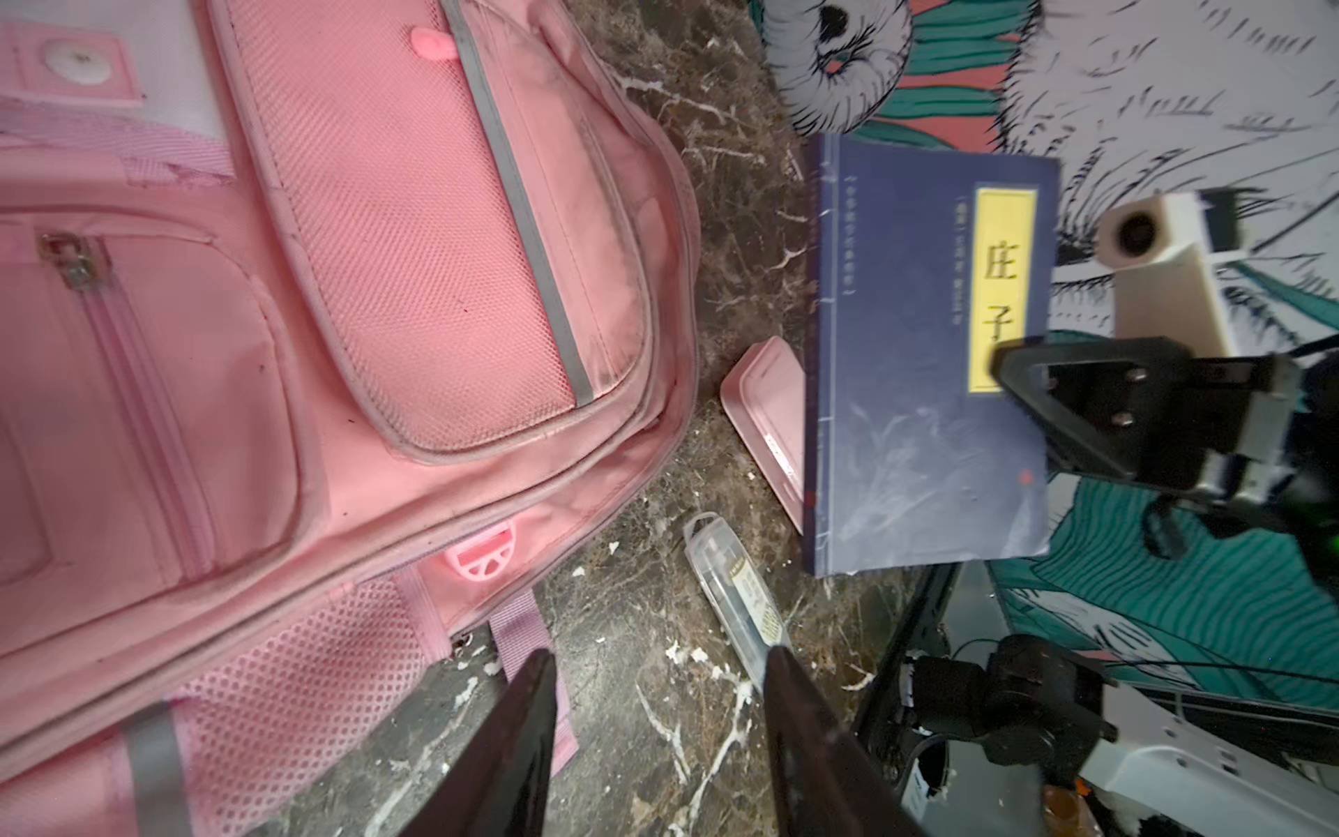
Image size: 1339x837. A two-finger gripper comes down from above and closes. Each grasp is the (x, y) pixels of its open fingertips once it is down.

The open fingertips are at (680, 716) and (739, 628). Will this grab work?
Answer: No

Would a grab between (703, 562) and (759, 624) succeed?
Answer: No

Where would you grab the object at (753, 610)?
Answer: [[674, 598], [741, 518]]

